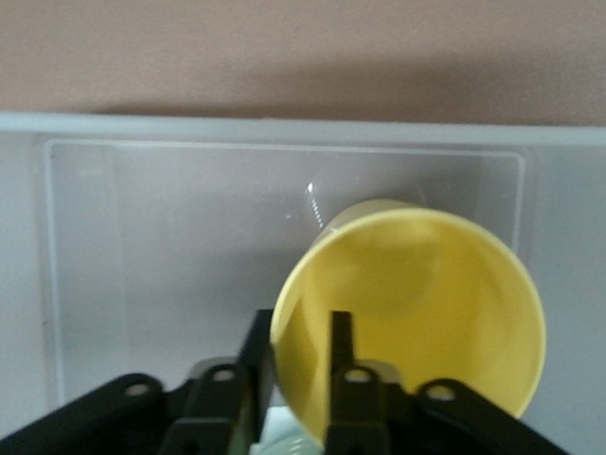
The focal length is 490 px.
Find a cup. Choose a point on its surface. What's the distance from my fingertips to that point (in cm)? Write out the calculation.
Where the fingertips would meet: pixel (303, 357), depth ≈ 16.4 cm
Cup: pixel (431, 306), depth ≈ 20.3 cm
Forward = object depth - fingertip depth = 20.3 - 16.4 = 3.9 cm
Right of the fingertips ≈ 5.1 cm
Down from the fingertips ≈ -0.7 cm
Total distance = √(forward² + right² + down²) = √(3.9² + 5.1² + (-0.7)²) = 6.5 cm
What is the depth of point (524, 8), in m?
0.207
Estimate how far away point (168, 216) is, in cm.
21.8
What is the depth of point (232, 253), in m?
0.221
